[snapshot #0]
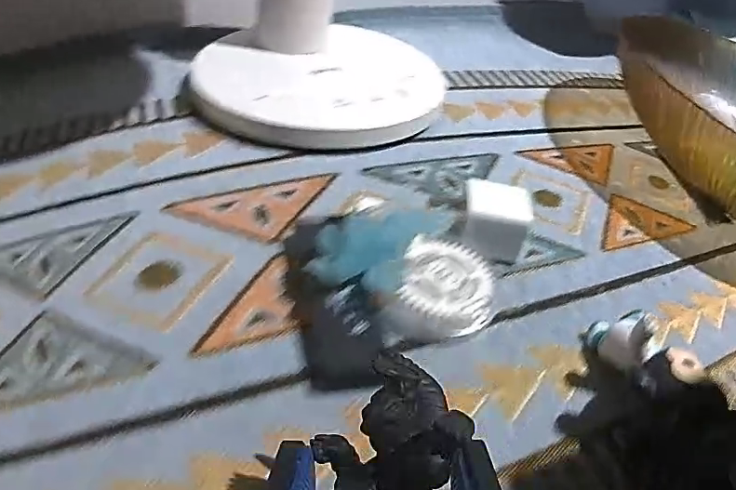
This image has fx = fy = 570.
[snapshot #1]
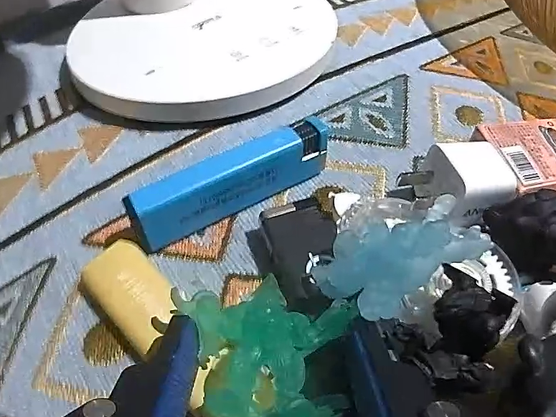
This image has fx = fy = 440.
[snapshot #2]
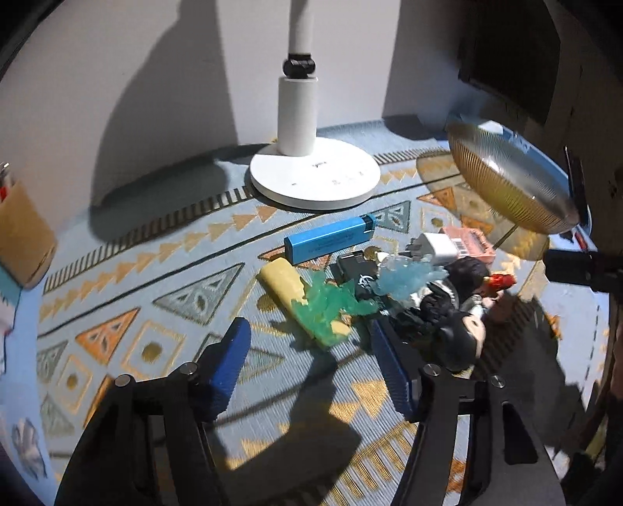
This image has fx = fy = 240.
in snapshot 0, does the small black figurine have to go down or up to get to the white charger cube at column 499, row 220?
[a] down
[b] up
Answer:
b
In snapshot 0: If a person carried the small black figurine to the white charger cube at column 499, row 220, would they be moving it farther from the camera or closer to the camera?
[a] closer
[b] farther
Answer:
b
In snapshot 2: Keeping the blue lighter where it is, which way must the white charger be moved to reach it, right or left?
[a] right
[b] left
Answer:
b
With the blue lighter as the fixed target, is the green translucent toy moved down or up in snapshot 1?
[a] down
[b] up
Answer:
b
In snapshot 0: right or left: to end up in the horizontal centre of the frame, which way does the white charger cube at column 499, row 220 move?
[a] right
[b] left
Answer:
b
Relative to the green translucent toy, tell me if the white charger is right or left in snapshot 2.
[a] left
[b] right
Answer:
b
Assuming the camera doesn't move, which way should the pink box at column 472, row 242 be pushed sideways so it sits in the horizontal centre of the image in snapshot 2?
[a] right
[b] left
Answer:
b
